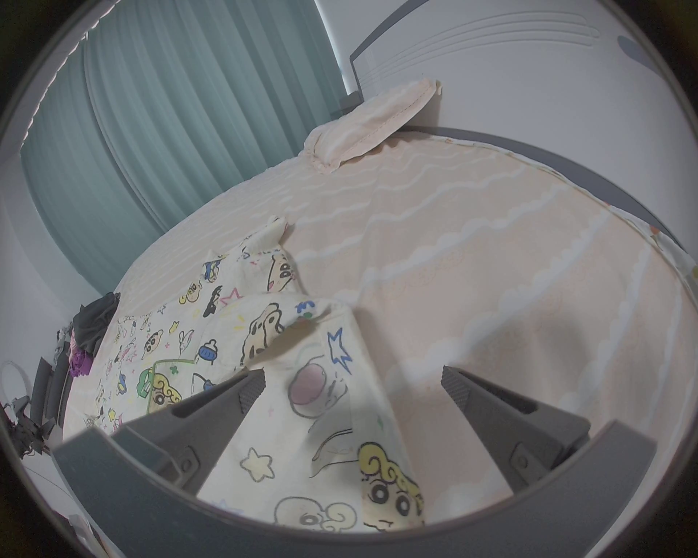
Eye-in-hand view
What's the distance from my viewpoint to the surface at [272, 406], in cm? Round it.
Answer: ~9 cm
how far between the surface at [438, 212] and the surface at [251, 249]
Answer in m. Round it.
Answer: ~0.21 m
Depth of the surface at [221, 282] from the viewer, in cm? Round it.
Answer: ~21 cm
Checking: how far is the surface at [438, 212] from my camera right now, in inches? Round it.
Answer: ~7 in
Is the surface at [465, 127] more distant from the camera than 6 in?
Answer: Yes
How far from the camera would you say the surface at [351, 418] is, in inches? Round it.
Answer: ~3 in
